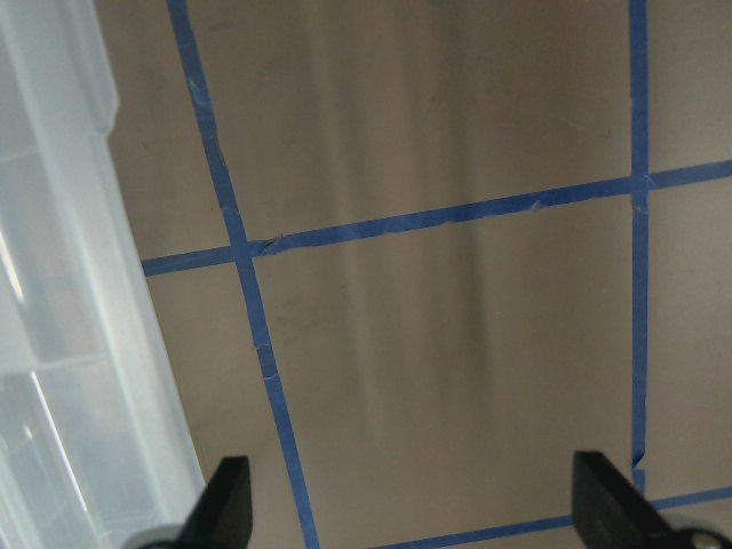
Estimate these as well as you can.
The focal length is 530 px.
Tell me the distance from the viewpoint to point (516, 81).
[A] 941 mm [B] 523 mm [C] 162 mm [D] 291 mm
D
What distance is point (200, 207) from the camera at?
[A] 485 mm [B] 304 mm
B
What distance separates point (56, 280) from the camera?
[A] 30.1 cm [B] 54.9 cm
A
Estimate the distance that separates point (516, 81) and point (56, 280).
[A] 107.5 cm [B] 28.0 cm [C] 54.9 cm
B
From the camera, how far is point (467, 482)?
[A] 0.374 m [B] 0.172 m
A
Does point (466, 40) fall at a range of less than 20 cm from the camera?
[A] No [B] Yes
A
